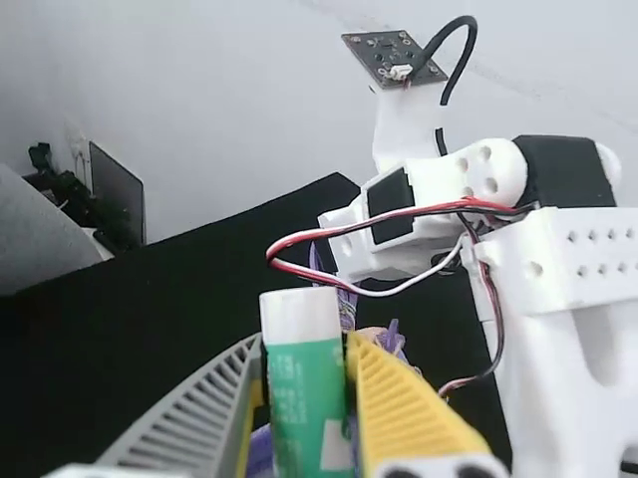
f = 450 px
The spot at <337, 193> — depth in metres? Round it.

0.62 meters

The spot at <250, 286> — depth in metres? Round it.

0.47 meters

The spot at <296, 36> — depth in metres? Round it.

0.64 meters

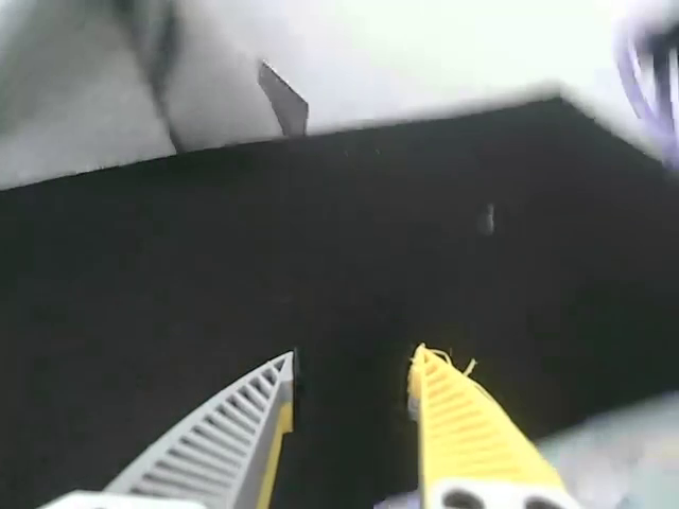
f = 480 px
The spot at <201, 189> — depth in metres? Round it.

0.38 meters

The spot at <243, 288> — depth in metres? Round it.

0.32 meters

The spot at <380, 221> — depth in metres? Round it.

0.38 meters

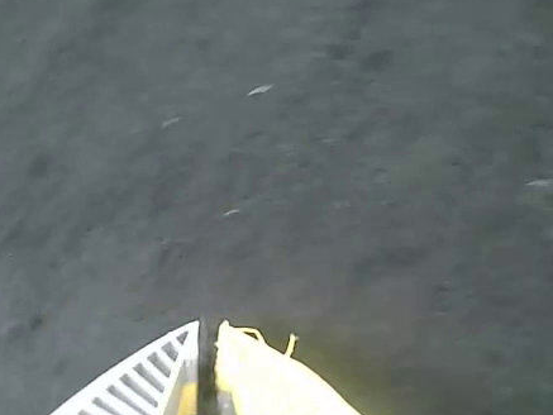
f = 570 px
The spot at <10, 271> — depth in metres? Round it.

0.15 meters

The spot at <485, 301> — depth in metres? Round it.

0.14 meters

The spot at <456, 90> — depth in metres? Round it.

0.15 meters

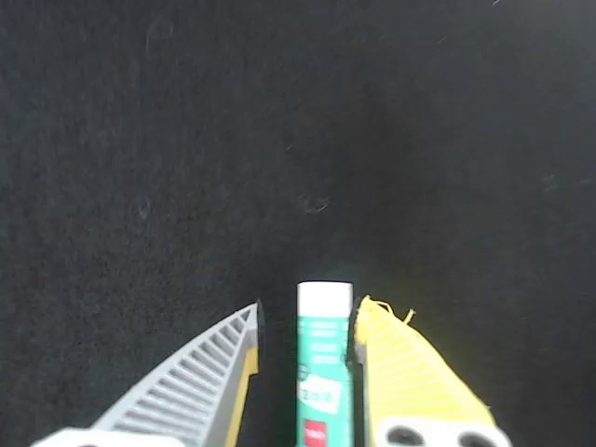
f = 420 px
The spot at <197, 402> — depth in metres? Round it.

0.09 meters

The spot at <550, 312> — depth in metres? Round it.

0.20 meters

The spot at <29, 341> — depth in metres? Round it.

0.14 meters

